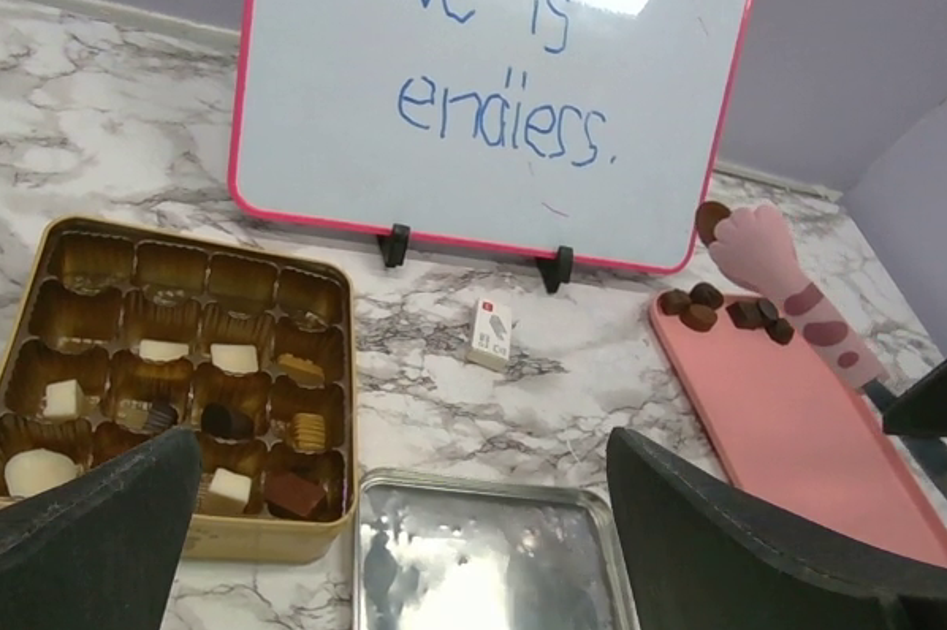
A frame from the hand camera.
To reach the gold tin located at (132,284) from the image centre, should the gripper move away from or towards the image's right edge?
a) away from
b) towards
a) away from
If I push the gold tin located at (132,284) from its right side, will it move toward the centre or away from the centre of the photo?
a) toward the centre
b) away from the centre
b) away from the centre
